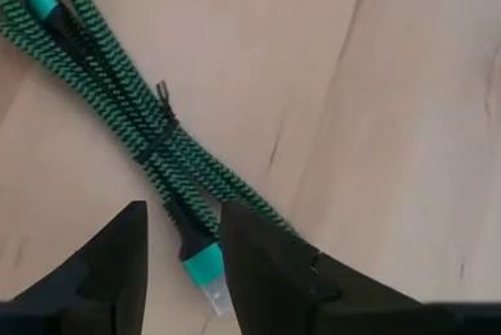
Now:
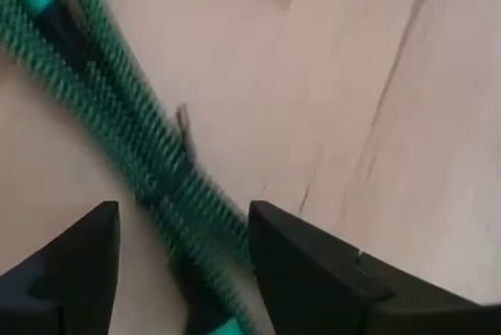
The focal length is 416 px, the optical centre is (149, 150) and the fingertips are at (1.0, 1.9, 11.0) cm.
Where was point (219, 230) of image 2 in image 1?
[200, 176]
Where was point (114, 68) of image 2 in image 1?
[108, 58]
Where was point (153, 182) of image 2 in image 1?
[144, 144]
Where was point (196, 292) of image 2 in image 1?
[186, 222]
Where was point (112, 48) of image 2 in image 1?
[105, 42]
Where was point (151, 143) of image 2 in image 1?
[141, 114]
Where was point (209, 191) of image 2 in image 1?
[189, 148]
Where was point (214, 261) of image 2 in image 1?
[198, 198]
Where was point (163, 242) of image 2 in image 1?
[156, 187]
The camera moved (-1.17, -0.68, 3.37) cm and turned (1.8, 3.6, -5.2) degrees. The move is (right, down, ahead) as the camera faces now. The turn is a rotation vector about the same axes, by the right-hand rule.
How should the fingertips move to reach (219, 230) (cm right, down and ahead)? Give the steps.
Same point in image 1: (200, 176)
Lens distortion: small
With the camera's turn undone = (200, 176) rotated by (-1.8, -3.6, 5.2) degrees = (171, 192)
Disparity in x = 171 - 219 = -48 px
Pixels from centre = 171 - 149 = 22 px
Depth = (focal length × move right - pixels from centre × move ahead) / disparity = (416 × (-1.17) - 22 × 3.37) / (-48) = (-486.72 - 74.14) / (-48) = -560.86 / (-48) = 11.7 cm
Right of the camera = (x - centre x) × depth / focal length = (219 - 149) × 11.7 / 416 = 2.0 cm
Down from the camera = (y - centre y) × depth / focal length = (230 - 150) × 11.7 / 416 = 2.2 cm
Offset = (right, down, depth) - fingertips = (2.0, 2.2, 11.7) - (1.0, 1.9, 11.0) = (1.0, 0.3, 0.7) cm
Between the fingers? maybe
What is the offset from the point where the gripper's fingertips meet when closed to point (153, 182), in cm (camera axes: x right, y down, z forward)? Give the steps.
Same point in image 1: (144, 144)
Lens distortion: small
With the camera's turn undone = (144, 144) rotated by (-1.8, -3.6, 5.2) degrees = (118, 155)
Disparity in x = 118 - 153 = -35 px
Pixels from centre = 118 - 149 = -31 px
Depth = (focal length × move right - pixels from centre × move ahead) / disparity = (416 × (-1.17) - (-31) × 3.37) / (-35) = (-486.72 - (-104.47)) / (-35) = -382.25 / (-35) = 10.9 cm
Right of the camera = (x - centre x) × depth / focal length = (153 - 149) × 10.9 / 416 = 0.1 cm
Down from the camera = (y - centre y) × depth / focal length = (182 - 150) × 10.9 / 416 = 0.8 cm
Offset = (right, down, depth) - fingertips = (0.1, 0.8, 10.9) - (1.0, 1.9, 11.0) = (-0.9, -1.1, -0.1) cm
Between the fingers? maybe
